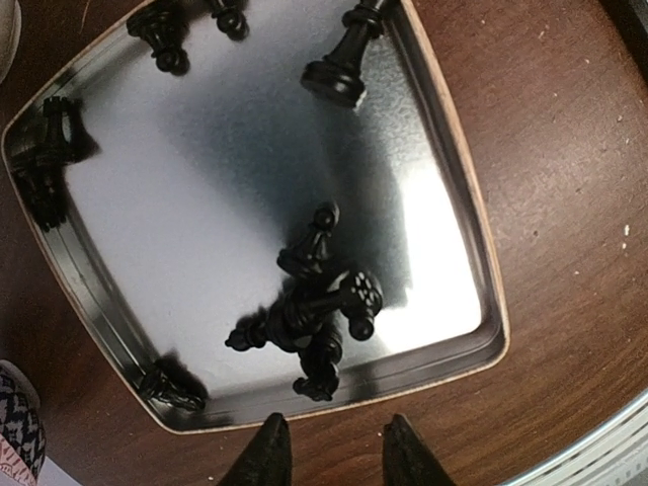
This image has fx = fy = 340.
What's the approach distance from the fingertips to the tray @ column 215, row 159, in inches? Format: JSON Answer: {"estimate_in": 2.0}
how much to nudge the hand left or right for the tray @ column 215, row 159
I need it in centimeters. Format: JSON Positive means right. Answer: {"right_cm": -4.3}
